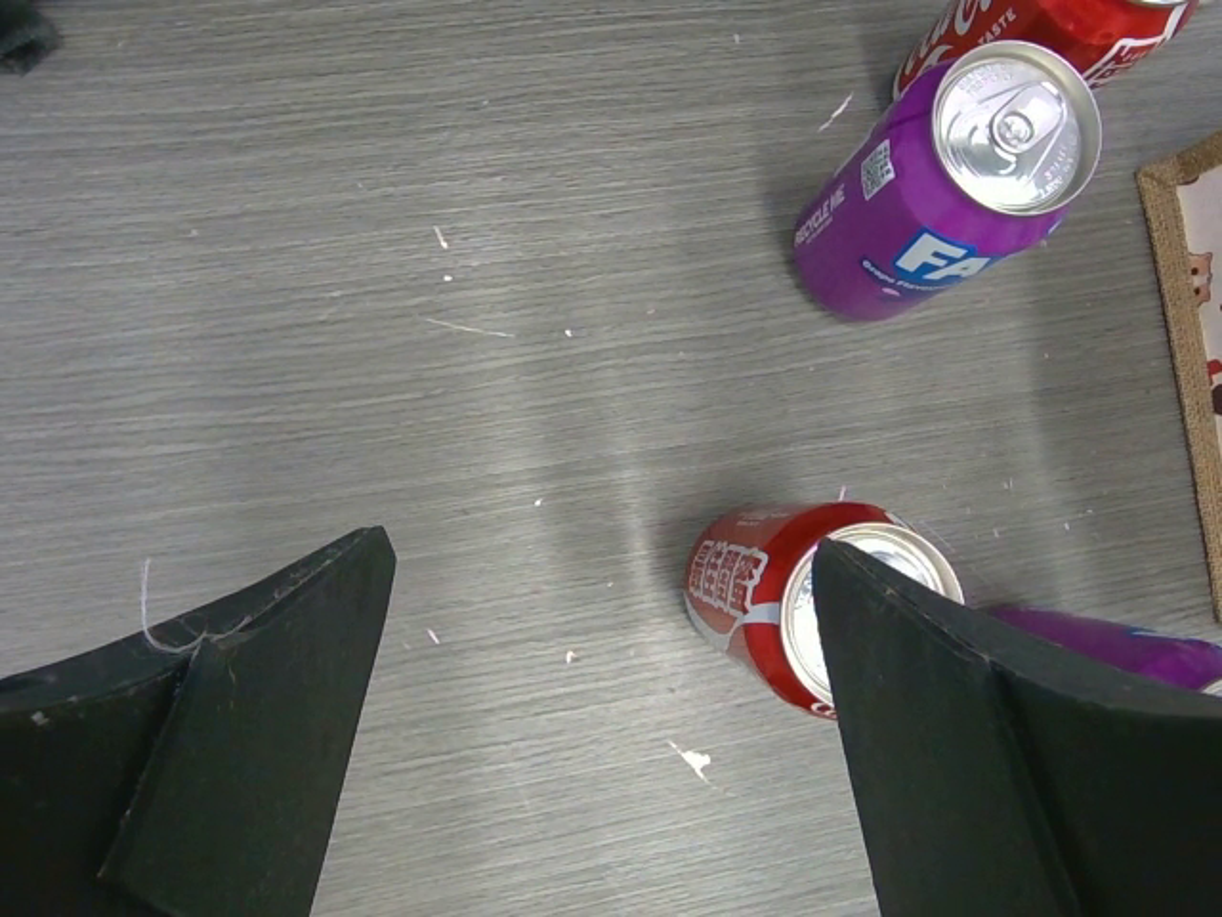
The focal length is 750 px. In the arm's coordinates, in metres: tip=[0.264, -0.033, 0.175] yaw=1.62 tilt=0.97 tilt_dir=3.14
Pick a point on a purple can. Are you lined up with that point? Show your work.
Purple can: at (969, 170)
Spot straight below the gripper: (569, 538)
Offset right in the image ≈ 0.112 m
Offset up in the image ≈ 0.111 m
Image right, in the arm's axes = (cos(yaw), sin(yaw)) = (cos(1.62), sin(1.62)) = (-0.049, 0.999)
Image up, in the arm's axes = (-sin(yaw), cos(yaw)) = (-0.999, -0.049)
Move = offset right × image right + offset up × image up = 0.112 × (-0.049, 0.999) + 0.111 × (-0.999, -0.049) = (-0.116, 0.106) m
Target = tip + move = (0.264, -0.033) + (-0.116, 0.106) = (0.148, 0.073) m
Distance to move = √((-0.116)² + 0.106²) = 0.157 m
Lined up (within 0.02 m)? 0.157 ≥ 0.02, so no
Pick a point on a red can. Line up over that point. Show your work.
Red can: at (749, 593)
Spot straight below the gripper: (569, 538)
Offset right in the image ≈ 0.048 m
Offset up in the image ≈ -0.014 m
Image right, in the arm's axes = (cos(yaw), sin(yaw)) = (cos(1.62), sin(1.62)) = (-0.049, 0.999)
Image up, in the arm's axes = (-sin(yaw), cos(yaw)) = (-0.999, -0.049)
Move = offset right × image right + offset up × image up = 0.048 × (-0.049, 0.999) + (-0.014) × (-0.999, -0.049) = (0.012, 0.049) m
Target = tip + move = (0.264, -0.033) + (0.012, 0.049) = (0.276, 0.016) m
Distance to move = √(0.012² + 0.049²) = 0.050 m
Lined up before moving (within 0.02 m)? 0.050 ≥ 0.02, so no
